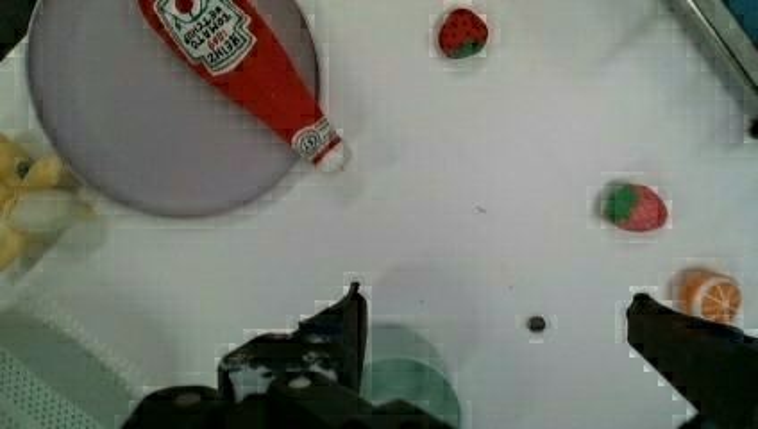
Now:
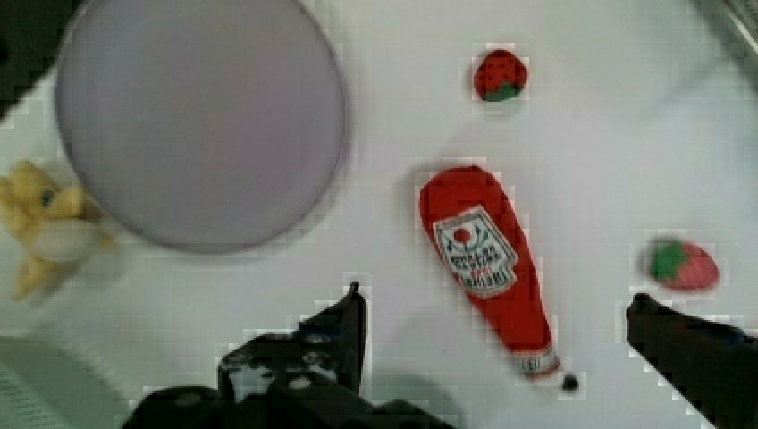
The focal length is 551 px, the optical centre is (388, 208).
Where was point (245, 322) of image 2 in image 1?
hidden
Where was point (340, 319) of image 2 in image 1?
on the gripper
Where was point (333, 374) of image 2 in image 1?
on the gripper
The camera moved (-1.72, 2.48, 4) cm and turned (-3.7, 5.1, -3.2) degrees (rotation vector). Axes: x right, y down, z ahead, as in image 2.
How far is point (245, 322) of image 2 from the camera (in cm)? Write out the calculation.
In image 1: hidden, so can't triangulate
Estimated depth ≈ 46.4 cm
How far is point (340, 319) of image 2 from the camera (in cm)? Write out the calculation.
In image 1: it moves with the camera, so can't triangulate
Estimated depth ≈ 13.4 cm
